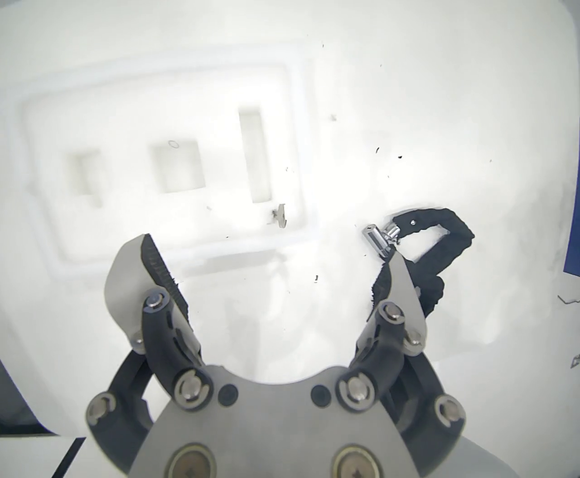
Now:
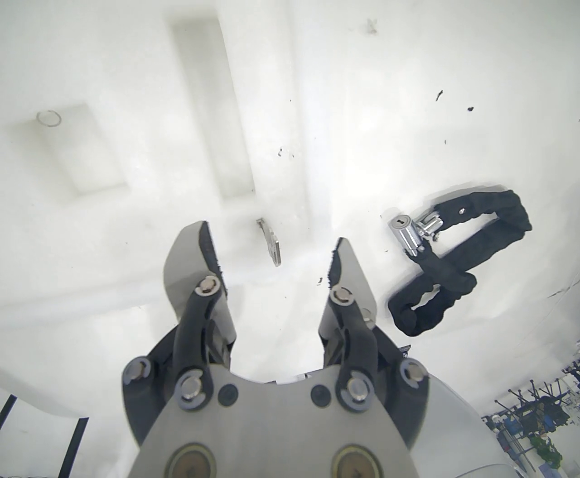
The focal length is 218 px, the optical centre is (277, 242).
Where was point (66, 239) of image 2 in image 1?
[157, 213]
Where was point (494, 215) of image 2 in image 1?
[442, 229]
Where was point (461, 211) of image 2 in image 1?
[412, 222]
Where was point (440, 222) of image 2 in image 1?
[398, 229]
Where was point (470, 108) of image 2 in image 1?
[400, 157]
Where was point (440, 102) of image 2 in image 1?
[378, 154]
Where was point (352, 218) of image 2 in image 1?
[335, 226]
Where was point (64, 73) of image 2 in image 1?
[188, 126]
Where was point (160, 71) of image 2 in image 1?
[232, 131]
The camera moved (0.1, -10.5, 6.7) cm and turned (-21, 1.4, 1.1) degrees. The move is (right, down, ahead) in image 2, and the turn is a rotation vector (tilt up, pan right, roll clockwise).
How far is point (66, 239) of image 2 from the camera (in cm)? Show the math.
Same point in image 1: (157, 213)
Lens distortion: too large to triangulate
Depth by eye ~ 13.1 cm
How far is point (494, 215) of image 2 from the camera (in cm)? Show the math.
Same point in image 1: (442, 229)
Lens distortion: too large to triangulate
Depth by eye ~ 22.4 cm
